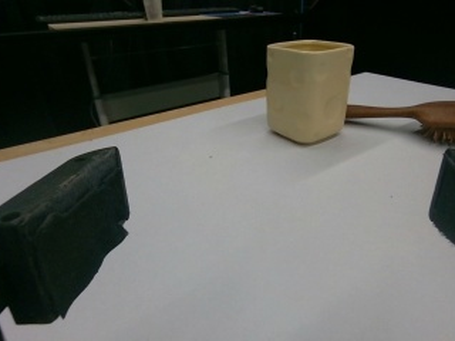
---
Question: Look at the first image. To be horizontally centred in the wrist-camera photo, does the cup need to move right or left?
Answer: left

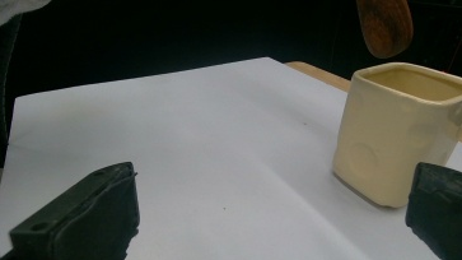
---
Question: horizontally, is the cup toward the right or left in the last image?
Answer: right

